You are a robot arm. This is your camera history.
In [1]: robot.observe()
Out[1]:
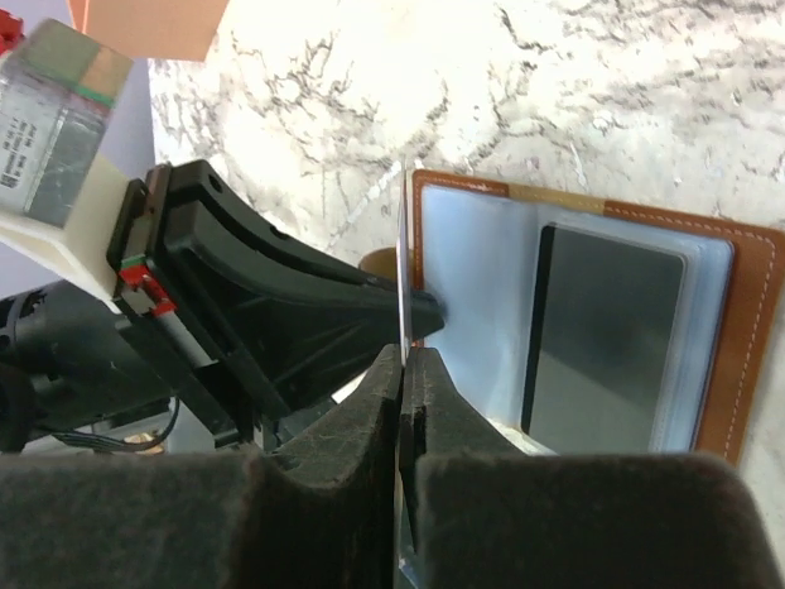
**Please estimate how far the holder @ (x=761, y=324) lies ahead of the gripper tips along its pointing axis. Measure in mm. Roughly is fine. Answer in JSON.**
{"result_mm": 9}

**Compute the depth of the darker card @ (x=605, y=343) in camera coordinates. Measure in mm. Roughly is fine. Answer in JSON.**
{"result_mm": 186}

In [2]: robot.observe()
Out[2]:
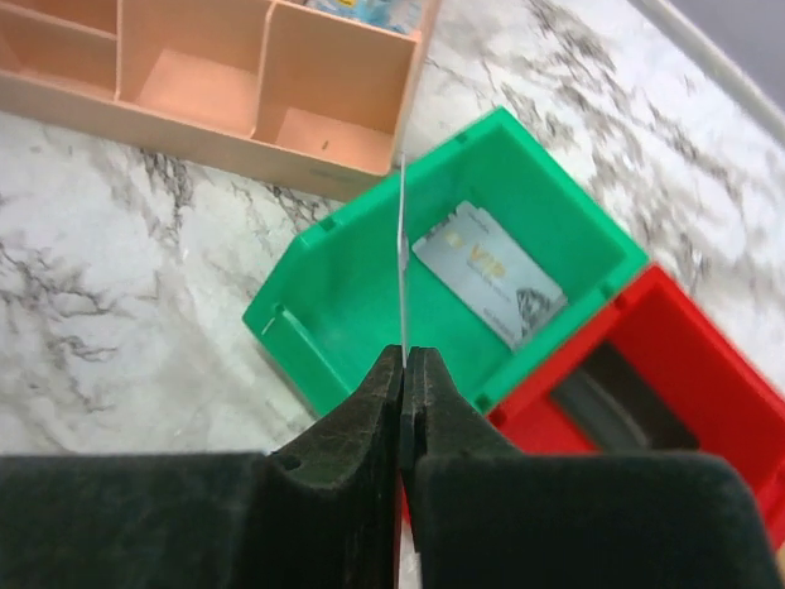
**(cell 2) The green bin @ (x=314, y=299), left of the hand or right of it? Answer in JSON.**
{"result": "left"}

